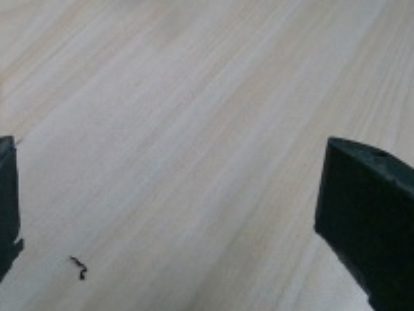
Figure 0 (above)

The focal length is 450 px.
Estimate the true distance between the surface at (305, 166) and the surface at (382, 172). That's roughly 85 mm.
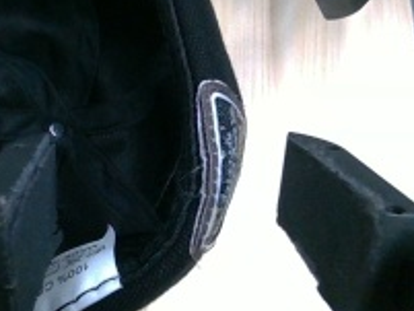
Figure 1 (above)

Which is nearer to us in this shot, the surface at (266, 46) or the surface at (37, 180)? The nearer one is the surface at (37, 180).
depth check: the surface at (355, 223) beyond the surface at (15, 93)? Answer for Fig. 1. no
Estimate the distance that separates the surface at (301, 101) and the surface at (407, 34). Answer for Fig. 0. That's roughly 71 mm.
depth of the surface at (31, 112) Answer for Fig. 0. 165 mm or so.
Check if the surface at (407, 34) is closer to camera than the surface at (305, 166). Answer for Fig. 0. no
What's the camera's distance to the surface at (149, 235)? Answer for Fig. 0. 148 mm or so.
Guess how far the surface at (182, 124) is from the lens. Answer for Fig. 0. I'd say 174 mm.
